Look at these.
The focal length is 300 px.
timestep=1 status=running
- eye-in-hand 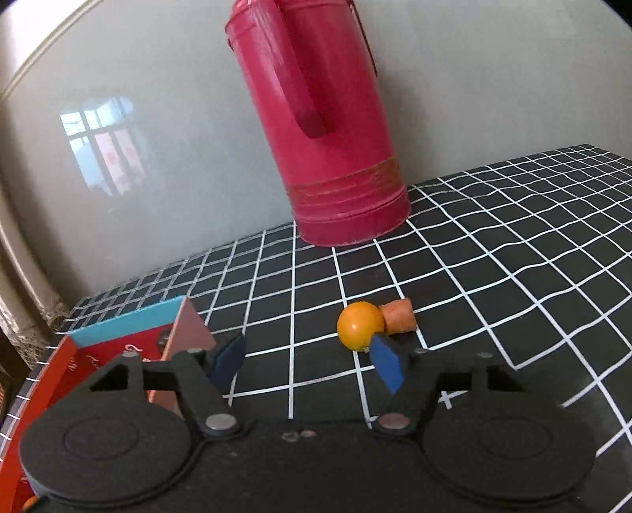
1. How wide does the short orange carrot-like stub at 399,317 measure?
Approximately 21 mm.
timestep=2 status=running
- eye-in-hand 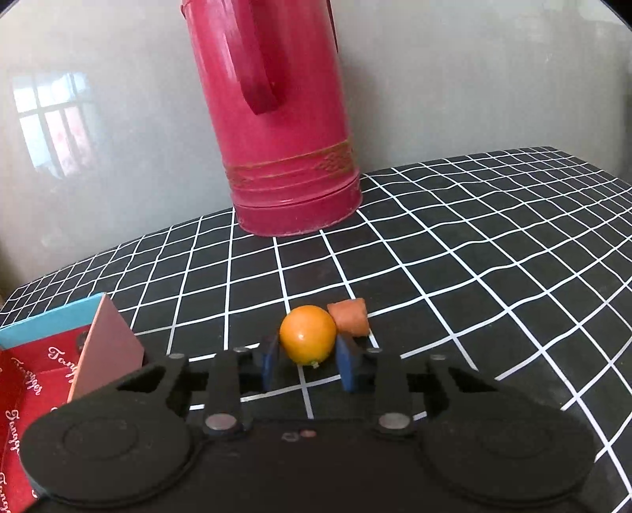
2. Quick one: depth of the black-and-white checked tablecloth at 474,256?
Around 217 mm.
